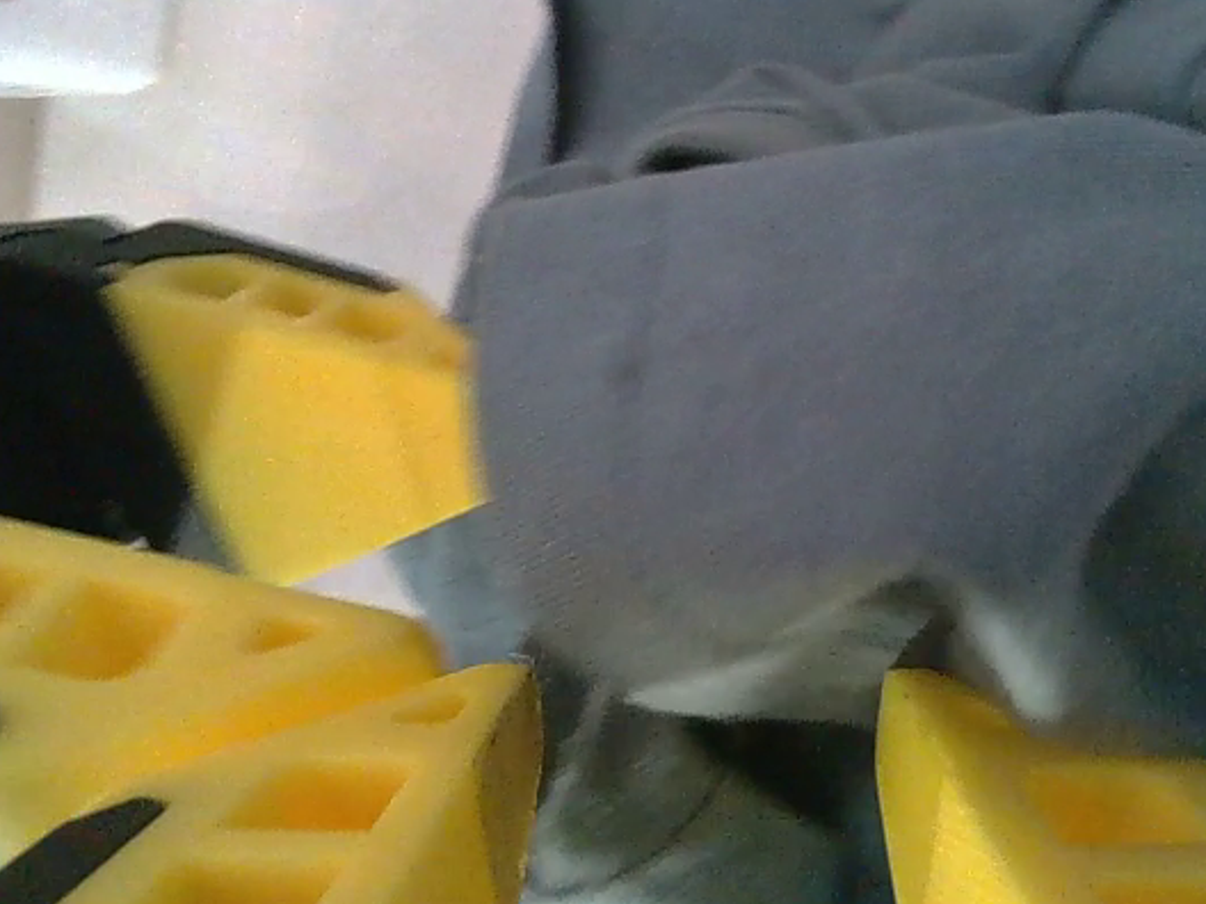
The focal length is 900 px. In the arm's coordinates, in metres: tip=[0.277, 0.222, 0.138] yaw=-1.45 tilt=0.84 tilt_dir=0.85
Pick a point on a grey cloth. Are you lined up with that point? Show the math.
Grey cloth: at (953, 243)
Going straight down, the gripper lands at: (1038, 609)
Gap right in the picture ≈ 0.031 m, ignoring height (the point only appears left of the landing spot because of the viewpoint)
Gap up in the picture ≈ 0.043 m
Picture right, in the arm's axes = (cos(yaw), sin(yaw)) = (cos(-1.45), sin(-1.45)) = (0.121, -0.993)
Picture up, in the arm's axes = (-sin(yaw), cos(yaw)) = (0.993, 0.121)
Move = gap right × picture right + gap up × picture up = 0.031 × (0.121, -0.993) + 0.043 × (0.993, 0.121) = (0.046, -0.026) m
Target = tip + move = (0.277, 0.222) + (0.046, -0.026) = (0.323, 0.196) m
Distance to move = √(0.046² + (-0.026)²) = 0.053 m
Lined up (within 0.02 m)? 0.053 ≥ 0.02, so no
